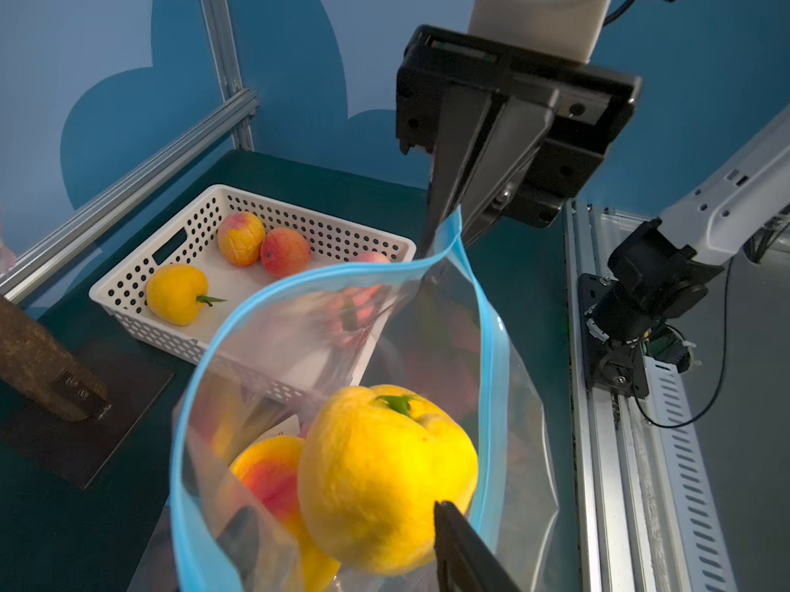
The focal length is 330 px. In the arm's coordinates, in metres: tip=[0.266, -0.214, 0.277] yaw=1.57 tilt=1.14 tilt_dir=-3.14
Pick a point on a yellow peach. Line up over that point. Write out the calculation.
Yellow peach: pixel (386, 476)
Where the gripper would land: (347, 517)
Gap right in the image ≈ 0.013 m
Gap up in the image ≈ 0.009 m
Image right, in the arm's axes = (cos(yaw), sin(yaw)) = (cos(1.57), sin(1.57)) = (0.001, 1.000)
Image up, in the arm's axes = (-sin(yaw), cos(yaw)) = (-1.000, 0.001)
Move = gap right × image right + gap up × image up = 0.013 × (0.001, 1.000) + 0.009 × (-1.000, 0.001) = (-0.009, 0.013) m
Goal = tip + move = (0.266, -0.214) + (-0.009, 0.013) = (0.257, -0.201) m
Length of the move = √((-0.009)² + 0.013²) = 0.016 m
Lined up to begin with (within 0.02 m)? 0.016 < 0.02, so yes
